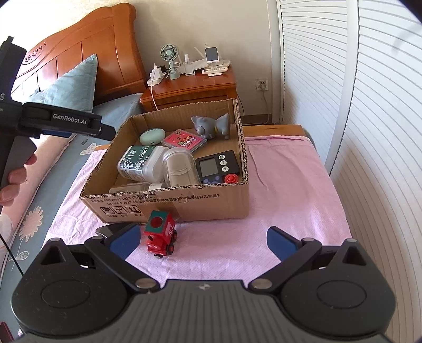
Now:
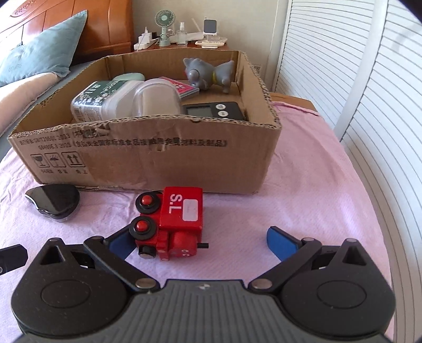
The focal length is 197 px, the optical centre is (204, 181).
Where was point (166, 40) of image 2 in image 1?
[175, 73]
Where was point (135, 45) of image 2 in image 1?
[148, 82]
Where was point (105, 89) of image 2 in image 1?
[141, 156]
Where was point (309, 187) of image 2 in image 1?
[286, 206]
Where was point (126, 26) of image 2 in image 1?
[136, 66]
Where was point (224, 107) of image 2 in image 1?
[224, 156]
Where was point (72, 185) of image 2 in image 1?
[131, 222]
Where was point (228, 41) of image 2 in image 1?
[232, 62]
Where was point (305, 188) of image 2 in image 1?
[282, 207]
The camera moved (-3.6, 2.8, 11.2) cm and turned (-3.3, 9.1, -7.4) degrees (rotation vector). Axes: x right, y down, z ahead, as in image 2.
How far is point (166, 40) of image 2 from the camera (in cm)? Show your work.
In image 1: (175, 73)
Lens distortion: too large to triangulate
Depth by eye ≈ 80.1 cm
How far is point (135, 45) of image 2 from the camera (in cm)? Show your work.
In image 1: (148, 82)
Lens distortion: too large to triangulate
Depth by eye ≈ 77.0 cm
